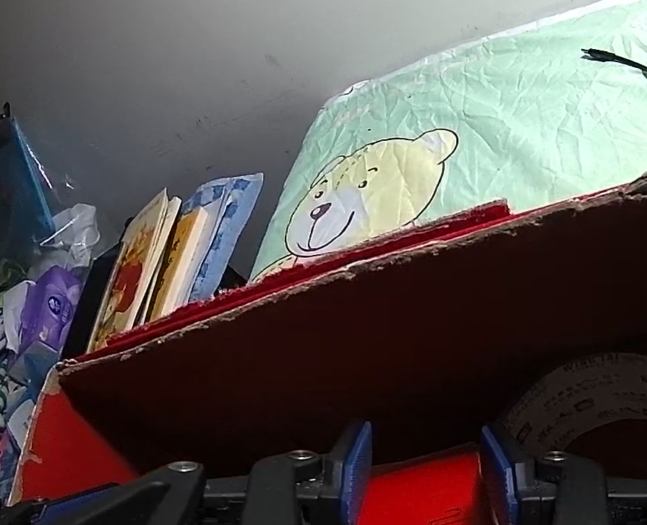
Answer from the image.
The segment joining the surface at [51, 496] and the surface at [349, 175] has a length of 342 millimeters.
From the viewpoint of this photo, the surface at [100, 105] is 680 millimeters away.
The range from the camera to the surface at [383, 195] is 414 millimeters.
